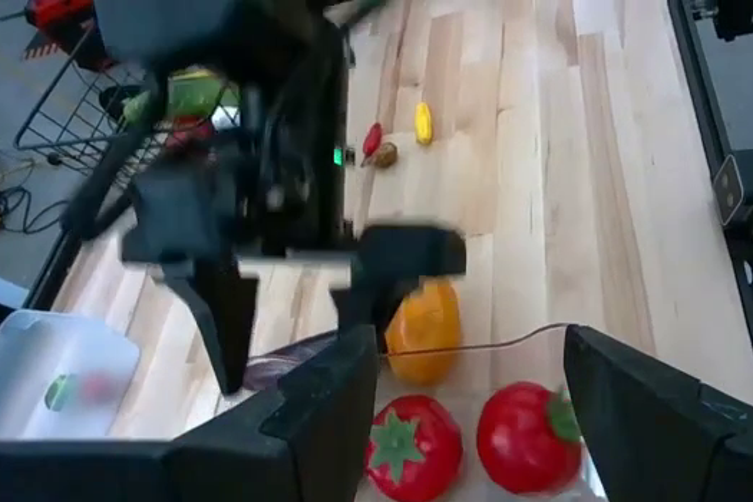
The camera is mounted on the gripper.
how far till the fingertips are even with the yellow pepper at (423, 116) -> 43.6 cm
Up or down, going by the wrist camera, to point the end effector at the yellow pepper at (423, 116)? -> up
Please say distance from gripper finger tip until the red pepper at (373, 138). -> 43.8 cm
Is the gripper to the left of the yellow pepper at (423, 116) in the image? -> no
